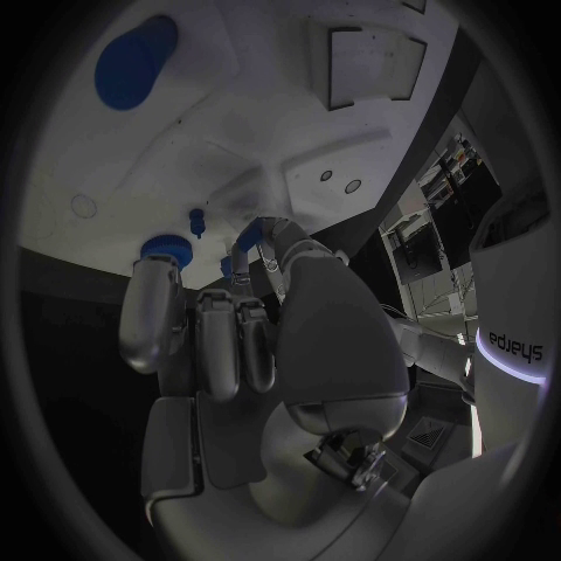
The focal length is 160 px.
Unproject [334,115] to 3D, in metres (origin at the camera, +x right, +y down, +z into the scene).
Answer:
(0.044, -0.099, 0.088)

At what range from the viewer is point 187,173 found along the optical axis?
94 mm

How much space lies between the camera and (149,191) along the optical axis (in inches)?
3.46

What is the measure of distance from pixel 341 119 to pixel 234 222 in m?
0.127

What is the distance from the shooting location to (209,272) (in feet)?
0.874

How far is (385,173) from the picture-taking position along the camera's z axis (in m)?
0.159

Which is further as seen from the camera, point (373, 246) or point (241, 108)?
point (373, 246)

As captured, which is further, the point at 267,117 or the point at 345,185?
the point at 345,185

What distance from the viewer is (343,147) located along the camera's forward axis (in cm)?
11.1

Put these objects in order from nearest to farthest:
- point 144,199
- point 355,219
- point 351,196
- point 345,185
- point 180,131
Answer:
point 180,131 < point 144,199 < point 345,185 < point 351,196 < point 355,219

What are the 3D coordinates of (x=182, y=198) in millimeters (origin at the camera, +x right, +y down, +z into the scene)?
(-78, -55, 111)

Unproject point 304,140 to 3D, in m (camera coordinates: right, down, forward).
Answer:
(0.022, -0.088, 0.105)

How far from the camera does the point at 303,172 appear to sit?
0.125m

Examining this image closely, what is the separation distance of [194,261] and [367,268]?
1.529m

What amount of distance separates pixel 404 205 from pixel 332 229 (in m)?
1.422

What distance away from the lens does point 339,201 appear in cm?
19.0

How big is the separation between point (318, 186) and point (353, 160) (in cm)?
4.2

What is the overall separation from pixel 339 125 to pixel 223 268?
0.208 m

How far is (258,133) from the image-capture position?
90 millimetres

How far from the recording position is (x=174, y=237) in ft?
0.473

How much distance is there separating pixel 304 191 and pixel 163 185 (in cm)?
12.9

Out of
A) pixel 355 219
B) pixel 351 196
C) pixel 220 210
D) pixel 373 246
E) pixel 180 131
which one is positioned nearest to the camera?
pixel 180 131

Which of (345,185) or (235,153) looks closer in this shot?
(235,153)
